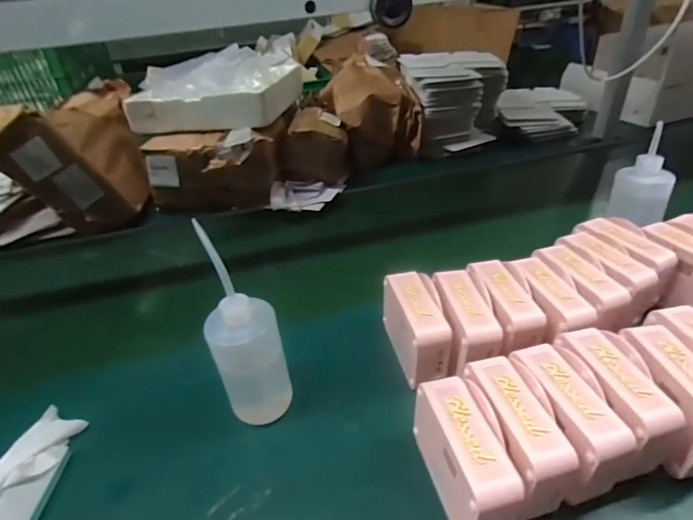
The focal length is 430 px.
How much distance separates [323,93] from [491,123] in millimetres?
447

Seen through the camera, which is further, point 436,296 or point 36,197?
point 36,197

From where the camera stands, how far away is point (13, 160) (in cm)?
74.6

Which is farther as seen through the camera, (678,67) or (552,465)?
(678,67)

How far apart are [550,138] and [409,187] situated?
15.71 inches

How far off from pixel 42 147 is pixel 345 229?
60.6 cm

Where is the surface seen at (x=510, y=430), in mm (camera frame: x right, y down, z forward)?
(145, 151, 381)

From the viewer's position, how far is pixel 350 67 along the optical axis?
1.06 meters

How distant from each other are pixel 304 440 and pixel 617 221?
0.52m

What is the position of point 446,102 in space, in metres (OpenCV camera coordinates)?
(0.235, -0.373, 1.011)

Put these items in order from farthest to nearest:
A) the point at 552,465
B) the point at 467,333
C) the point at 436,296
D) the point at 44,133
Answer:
the point at 44,133 → the point at 436,296 → the point at 467,333 → the point at 552,465

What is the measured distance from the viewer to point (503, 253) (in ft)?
3.45

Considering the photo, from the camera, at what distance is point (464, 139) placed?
1080mm

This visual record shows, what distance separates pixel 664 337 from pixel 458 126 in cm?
73.1

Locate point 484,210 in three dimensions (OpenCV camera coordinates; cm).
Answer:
(33.3, -12.1, 103.9)

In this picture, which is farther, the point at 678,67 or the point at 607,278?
the point at 678,67

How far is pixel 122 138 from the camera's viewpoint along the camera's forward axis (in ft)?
2.98

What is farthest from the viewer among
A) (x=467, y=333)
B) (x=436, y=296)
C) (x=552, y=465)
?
(x=436, y=296)

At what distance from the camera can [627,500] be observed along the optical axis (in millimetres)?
422

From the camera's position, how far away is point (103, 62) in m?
1.60

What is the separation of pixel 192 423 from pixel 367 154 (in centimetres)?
68.9

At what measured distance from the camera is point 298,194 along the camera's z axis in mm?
918

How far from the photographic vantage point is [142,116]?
890 millimetres
